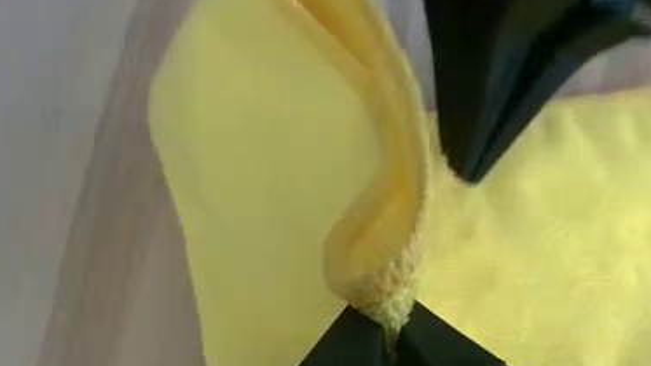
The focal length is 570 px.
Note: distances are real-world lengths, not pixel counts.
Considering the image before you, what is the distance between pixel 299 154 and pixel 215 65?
4.1cm

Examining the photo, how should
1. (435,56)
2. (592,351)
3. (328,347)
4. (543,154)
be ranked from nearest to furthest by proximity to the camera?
(328,347), (435,56), (592,351), (543,154)

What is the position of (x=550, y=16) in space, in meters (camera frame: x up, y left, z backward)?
(0.053, -0.072, -0.181)

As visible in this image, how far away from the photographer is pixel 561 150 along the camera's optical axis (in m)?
0.263

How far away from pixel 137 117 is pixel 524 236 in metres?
0.176

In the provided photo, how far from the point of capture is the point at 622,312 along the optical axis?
9.42 inches

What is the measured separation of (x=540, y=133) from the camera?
0.866 ft

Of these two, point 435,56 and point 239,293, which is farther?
point 435,56

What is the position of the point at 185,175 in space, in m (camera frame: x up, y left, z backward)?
(0.002, 0.044, -0.182)

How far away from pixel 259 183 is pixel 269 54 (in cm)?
4.3

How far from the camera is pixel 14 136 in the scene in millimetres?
240

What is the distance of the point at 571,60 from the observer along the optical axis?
19.2 cm

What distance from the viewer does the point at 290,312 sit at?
0.546 feet

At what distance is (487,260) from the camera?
0.790 feet

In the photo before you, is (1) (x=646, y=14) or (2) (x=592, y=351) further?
(2) (x=592, y=351)

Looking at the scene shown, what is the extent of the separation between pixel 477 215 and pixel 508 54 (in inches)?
3.30

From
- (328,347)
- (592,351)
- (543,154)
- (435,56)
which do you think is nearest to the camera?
(328,347)

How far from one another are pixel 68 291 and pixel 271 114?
0.111 metres

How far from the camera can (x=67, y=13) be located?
0.860 ft

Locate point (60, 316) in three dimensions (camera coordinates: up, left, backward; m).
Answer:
(-0.051, 0.101, -0.217)

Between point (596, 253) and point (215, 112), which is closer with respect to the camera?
point (215, 112)

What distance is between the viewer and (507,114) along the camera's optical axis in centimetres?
20.0

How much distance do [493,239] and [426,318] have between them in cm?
16.2
